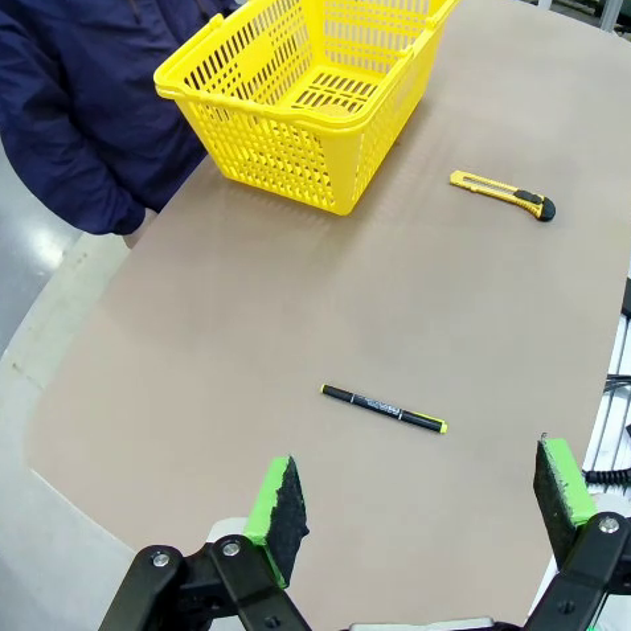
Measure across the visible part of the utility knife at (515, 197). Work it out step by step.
True size ≈ 14.5 cm
Opposite edges: (452, 172), (554, 213)
Apparent size = sqrt((554 - 452)^2 + (213 - 172)^2) = 110 px
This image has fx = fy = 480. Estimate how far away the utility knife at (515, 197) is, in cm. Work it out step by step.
Depth = focal length * true size / apparent size = 480 * 14.5 / 110 = 63.3 cm
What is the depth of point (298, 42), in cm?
64.0
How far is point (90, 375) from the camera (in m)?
0.489
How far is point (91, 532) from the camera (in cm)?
119.1
